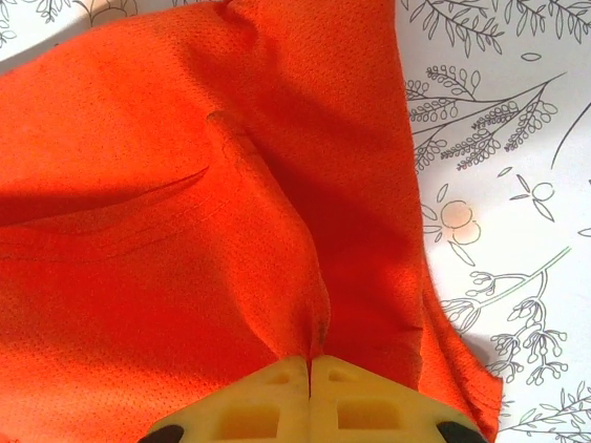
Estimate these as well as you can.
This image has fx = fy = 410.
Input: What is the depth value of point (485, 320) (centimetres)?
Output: approx. 15.2 centimetres
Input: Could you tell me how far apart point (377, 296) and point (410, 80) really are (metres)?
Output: approx. 0.071 metres
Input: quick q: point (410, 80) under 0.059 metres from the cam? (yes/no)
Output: no
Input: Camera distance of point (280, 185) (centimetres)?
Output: approx. 13.5 centimetres
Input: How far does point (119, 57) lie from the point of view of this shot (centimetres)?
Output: approx. 12.9 centimetres
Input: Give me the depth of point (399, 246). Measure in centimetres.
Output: approx. 13.4 centimetres
